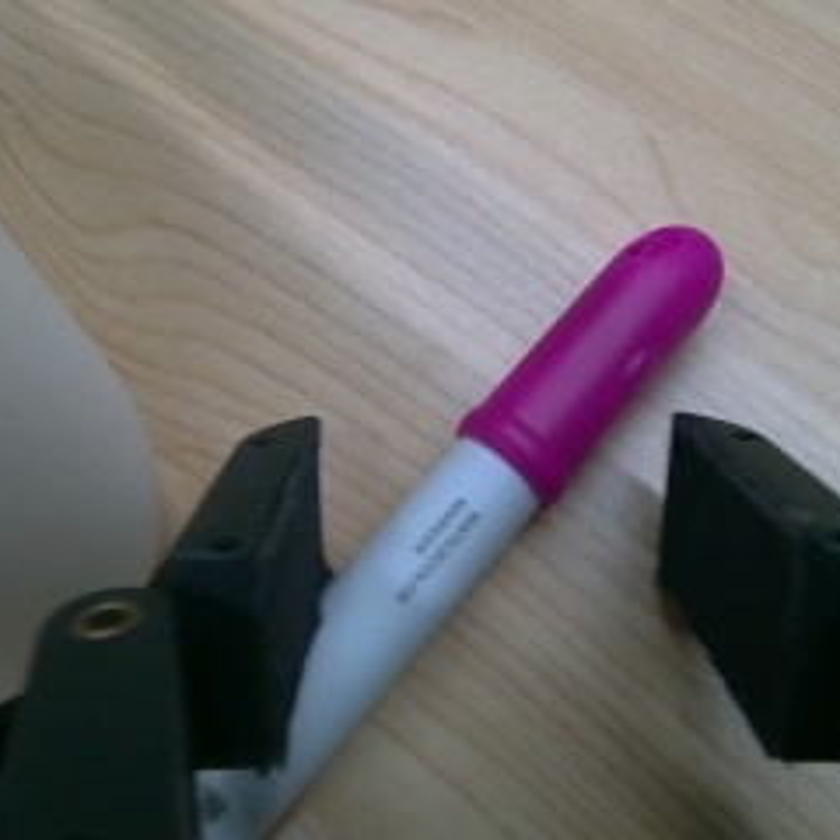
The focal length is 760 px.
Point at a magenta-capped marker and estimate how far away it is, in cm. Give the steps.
Pixel: (558, 404)
Opposite edges: (509, 461), (704, 237)
Size in pixels = sqrt((704 - 509)^2 + (461 - 237)^2) = 297 px
Real size: about 3.8 cm
Depth = focal length * real size / size in pixels = 760 * 3.8 / 297 = 9.7 cm
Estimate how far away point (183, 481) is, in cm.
12.0
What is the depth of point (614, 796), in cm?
9.7
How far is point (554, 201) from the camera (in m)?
0.132
